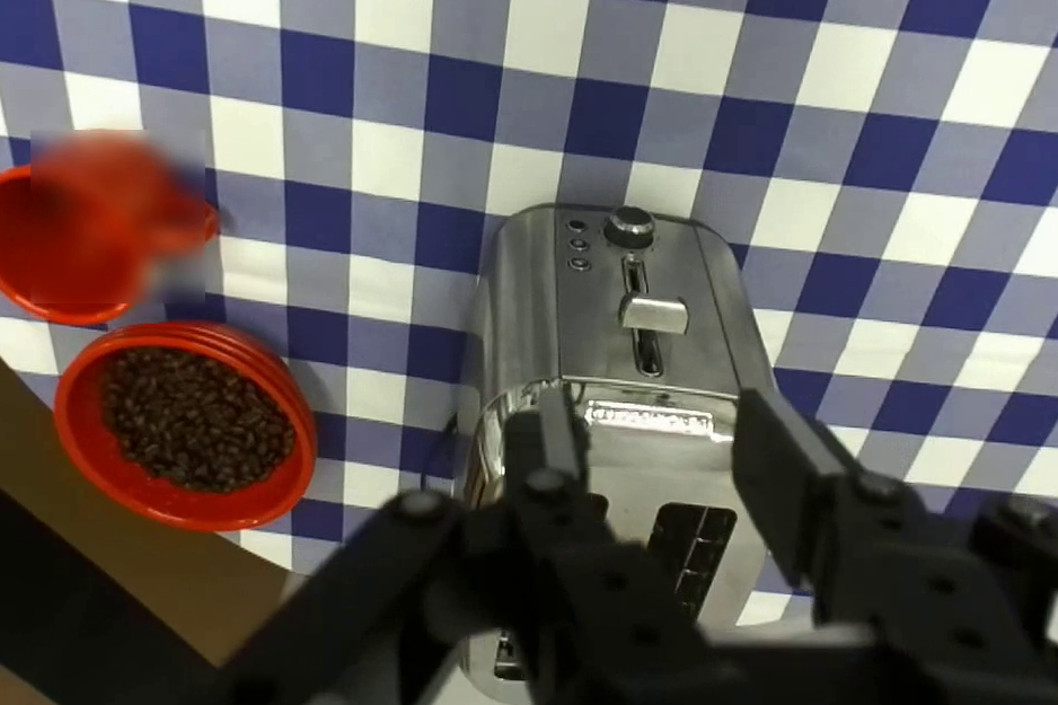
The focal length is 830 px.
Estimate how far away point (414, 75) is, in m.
0.456
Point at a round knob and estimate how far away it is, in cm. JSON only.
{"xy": [629, 226], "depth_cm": 44.0}
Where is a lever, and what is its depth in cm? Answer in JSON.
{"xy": [654, 315], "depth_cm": 36.6}
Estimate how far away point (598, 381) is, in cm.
36.5
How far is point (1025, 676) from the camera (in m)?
0.082
